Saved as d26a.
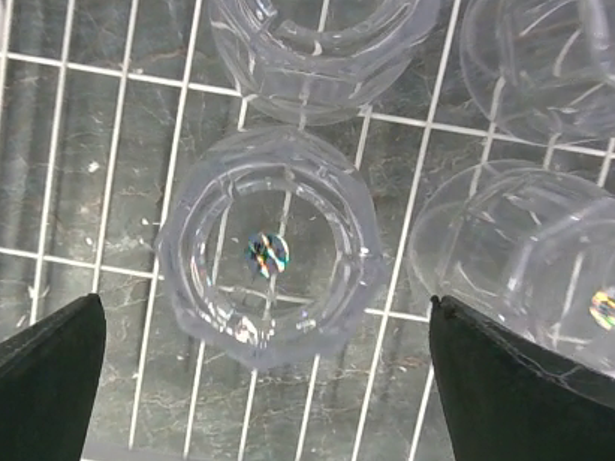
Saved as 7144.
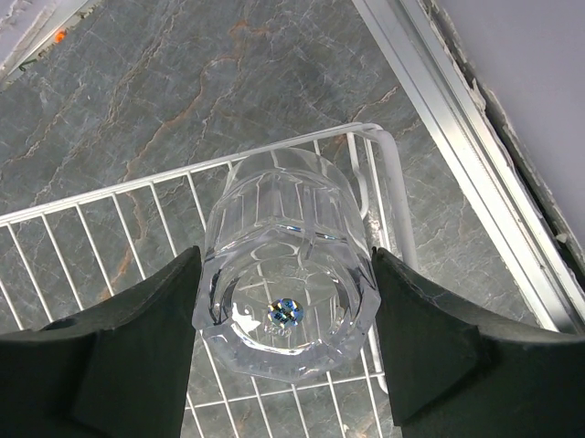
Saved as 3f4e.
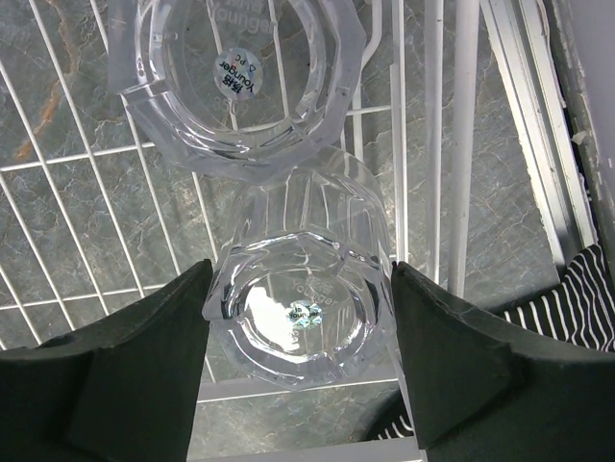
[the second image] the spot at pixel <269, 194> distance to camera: 13.7 centimetres
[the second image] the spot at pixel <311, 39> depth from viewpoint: 23.7 centimetres
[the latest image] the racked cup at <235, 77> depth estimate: 9.9 centimetres
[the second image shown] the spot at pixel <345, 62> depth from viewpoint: 23.9 centimetres
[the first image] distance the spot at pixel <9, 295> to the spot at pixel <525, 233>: 25.7 centimetres
